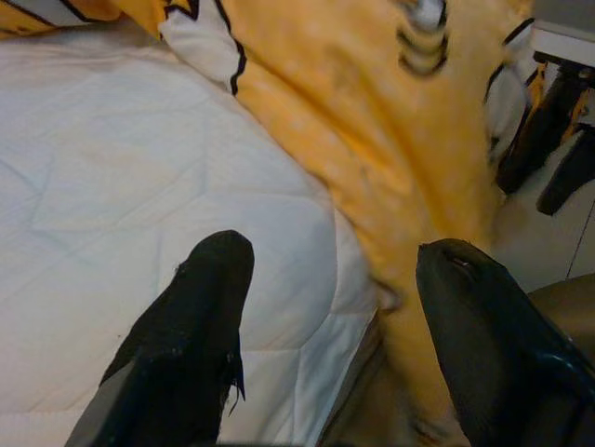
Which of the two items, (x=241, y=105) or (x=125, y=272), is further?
(x=241, y=105)

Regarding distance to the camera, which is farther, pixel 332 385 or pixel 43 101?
pixel 43 101

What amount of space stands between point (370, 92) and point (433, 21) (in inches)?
3.07

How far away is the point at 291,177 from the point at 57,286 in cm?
17.1

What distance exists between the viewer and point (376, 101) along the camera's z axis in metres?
0.275

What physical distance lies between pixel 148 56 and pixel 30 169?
146 mm

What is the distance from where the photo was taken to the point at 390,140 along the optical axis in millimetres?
281

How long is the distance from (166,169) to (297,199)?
10.0 cm

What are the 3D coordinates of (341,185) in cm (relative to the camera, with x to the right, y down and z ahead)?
(3.1, -3.0, 27.9)

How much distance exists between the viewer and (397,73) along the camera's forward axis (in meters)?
0.271

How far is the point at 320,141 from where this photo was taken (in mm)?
279

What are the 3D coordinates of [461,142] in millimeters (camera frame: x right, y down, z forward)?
(130, -67, 302)

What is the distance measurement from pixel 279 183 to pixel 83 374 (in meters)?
0.170

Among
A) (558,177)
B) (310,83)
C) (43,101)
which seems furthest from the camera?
(43,101)

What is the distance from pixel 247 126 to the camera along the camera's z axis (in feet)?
0.986

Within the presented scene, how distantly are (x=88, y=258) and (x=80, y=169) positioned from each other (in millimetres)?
80

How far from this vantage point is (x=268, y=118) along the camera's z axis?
0.292 meters

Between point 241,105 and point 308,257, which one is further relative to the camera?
point 241,105

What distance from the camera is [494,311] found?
2.73 inches

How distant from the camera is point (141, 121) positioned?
306mm

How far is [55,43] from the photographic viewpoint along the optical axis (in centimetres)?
37.7

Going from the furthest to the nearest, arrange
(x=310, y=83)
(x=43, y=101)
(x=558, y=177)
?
(x=43, y=101), (x=310, y=83), (x=558, y=177)

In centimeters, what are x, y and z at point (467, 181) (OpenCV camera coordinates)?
(14.0, -3.7, 31.3)
